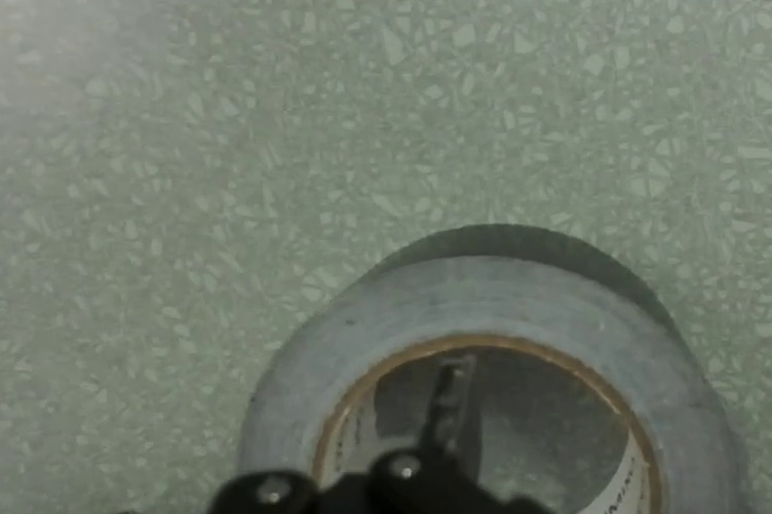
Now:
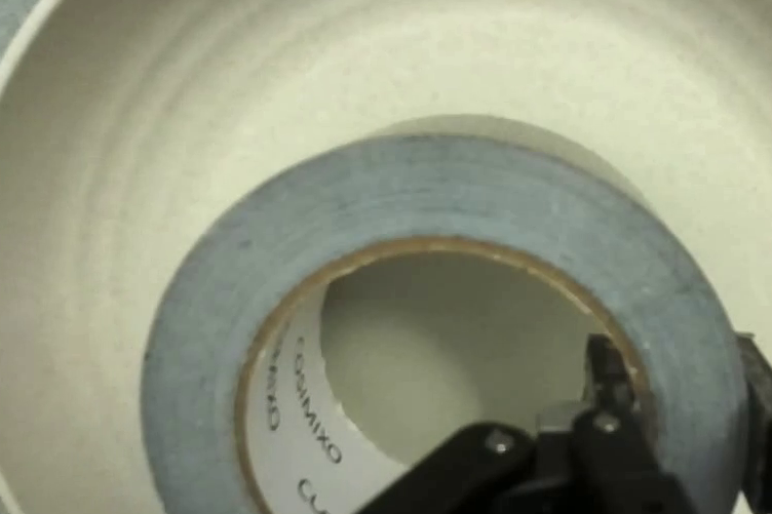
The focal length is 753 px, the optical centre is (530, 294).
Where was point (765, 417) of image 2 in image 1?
on the gripper
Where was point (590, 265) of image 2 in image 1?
moved
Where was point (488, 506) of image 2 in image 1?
on the gripper
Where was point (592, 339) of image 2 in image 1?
moved
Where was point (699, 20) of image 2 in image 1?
out of view
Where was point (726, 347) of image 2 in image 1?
moved
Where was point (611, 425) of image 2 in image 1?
on the gripper
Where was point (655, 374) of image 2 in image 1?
moved
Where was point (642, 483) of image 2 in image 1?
on the gripper
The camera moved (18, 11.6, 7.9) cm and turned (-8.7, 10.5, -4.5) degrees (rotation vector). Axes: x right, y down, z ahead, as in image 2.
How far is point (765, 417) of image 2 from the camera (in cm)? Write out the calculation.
Same point in image 1: it moves with the camera, so can't triangulate
Depth by eye ≈ 14.0 cm
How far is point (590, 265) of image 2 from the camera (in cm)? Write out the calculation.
Same point in image 1: it moved, so can't triangulate
Depth by eye ≈ 13.8 cm
